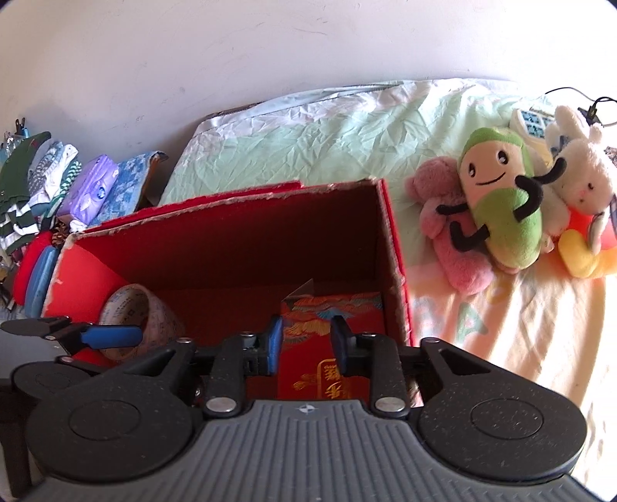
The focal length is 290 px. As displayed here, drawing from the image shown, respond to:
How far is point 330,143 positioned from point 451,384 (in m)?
0.38

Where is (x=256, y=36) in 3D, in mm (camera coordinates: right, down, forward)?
(-94, -383, 403)

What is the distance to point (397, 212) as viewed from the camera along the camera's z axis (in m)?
0.31

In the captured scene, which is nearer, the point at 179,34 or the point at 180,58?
the point at 179,34

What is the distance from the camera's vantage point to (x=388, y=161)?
35.5 centimetres

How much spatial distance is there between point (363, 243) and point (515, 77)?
21.71 inches

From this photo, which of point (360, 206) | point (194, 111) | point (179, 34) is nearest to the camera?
point (360, 206)

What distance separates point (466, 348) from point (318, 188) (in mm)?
188

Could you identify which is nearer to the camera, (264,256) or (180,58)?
(264,256)

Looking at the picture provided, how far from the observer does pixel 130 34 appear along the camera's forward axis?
36.0 cm

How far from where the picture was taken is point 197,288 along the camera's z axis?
302mm

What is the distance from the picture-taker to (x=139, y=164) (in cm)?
51.3

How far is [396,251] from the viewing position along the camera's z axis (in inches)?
5.58

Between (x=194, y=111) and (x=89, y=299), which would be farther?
(x=194, y=111)

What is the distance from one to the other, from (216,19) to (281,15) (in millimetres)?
116

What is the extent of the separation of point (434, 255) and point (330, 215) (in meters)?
0.14

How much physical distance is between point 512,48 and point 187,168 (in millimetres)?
660

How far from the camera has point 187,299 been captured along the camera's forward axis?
0.987 feet

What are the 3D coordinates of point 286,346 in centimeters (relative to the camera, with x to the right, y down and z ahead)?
(-1.7, 7.2, 21.0)

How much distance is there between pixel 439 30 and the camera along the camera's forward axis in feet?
1.18

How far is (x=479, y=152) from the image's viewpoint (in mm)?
207

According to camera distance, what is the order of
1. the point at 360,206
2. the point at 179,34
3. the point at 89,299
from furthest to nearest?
the point at 179,34
the point at 89,299
the point at 360,206

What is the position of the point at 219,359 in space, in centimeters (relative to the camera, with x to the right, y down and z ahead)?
(-2.5, 3.1, 7.6)
